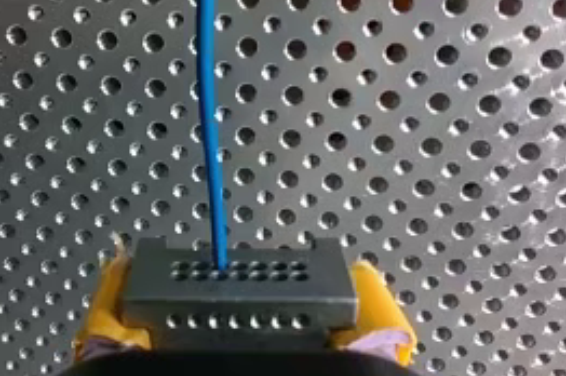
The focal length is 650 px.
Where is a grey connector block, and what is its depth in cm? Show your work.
Position in the image: (266, 305)
Opposite edges: (124, 293), (355, 296)
Size in pixels = √((355 - 124)² + (296 - 293)²) = 231 px
True size ≈ 4.1 cm
Distance = focal length · true size / size in pixels = 650 · 4.1 / 231 = 11.5 cm
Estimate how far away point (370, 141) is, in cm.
28.3
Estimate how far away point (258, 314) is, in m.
0.113
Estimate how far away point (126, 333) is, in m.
0.115
